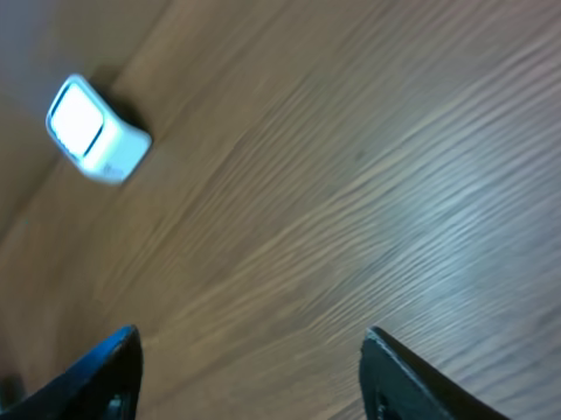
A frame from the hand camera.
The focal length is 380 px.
Question: Find the depth of the point at column 15, row 200.
(A) 130 cm
(B) 69 cm
Answer: (B) 69 cm

Question: Find the depth of the point at column 323, row 326.
(A) 12 cm
(B) 7 cm
(C) 36 cm
(D) 20 cm
Answer: (C) 36 cm

Question: Find the depth of the point at column 227, row 166.
(A) 44 cm
(B) 26 cm
(C) 74 cm
Answer: (A) 44 cm

Question: Find the depth of the point at column 548, row 340.
(A) 14 cm
(B) 27 cm
(C) 7 cm
Answer: (B) 27 cm

Question: Find the depth of the point at column 373, row 148.
(A) 35 cm
(B) 76 cm
Answer: (A) 35 cm

Question: Find the depth of the point at column 469, row 210.
(A) 30 cm
(B) 16 cm
Answer: (A) 30 cm

Question: Between the point at column 227, row 166 and the point at column 290, row 42, what's the distance?
(A) 8 cm
(B) 15 cm
Answer: (B) 15 cm

